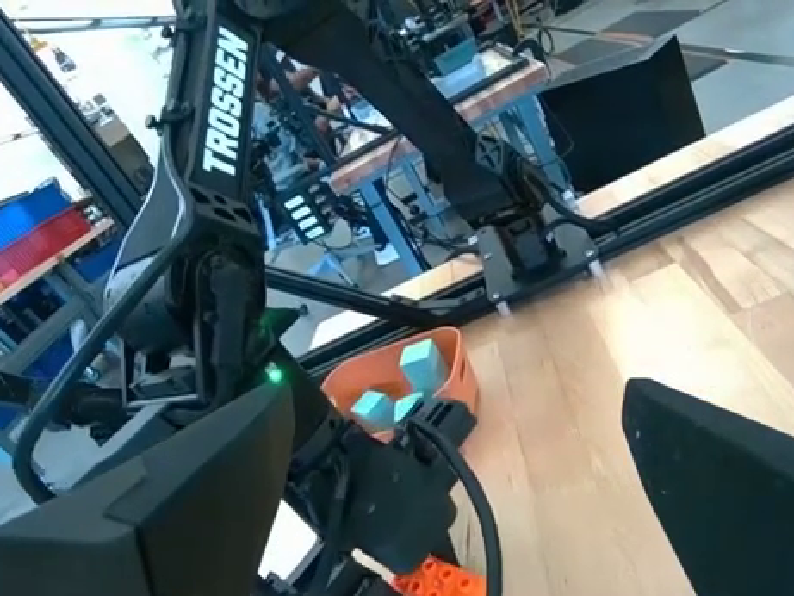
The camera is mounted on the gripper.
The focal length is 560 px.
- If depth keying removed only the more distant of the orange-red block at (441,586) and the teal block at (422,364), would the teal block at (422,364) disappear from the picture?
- yes
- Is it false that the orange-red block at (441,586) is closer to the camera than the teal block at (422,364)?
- no
